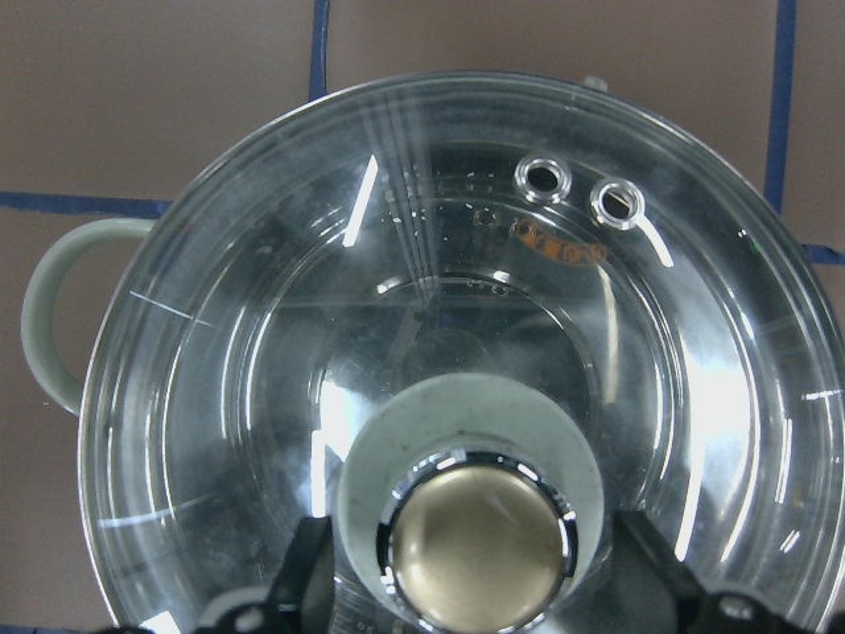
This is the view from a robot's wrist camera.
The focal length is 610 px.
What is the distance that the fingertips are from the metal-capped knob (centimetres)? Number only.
3.0

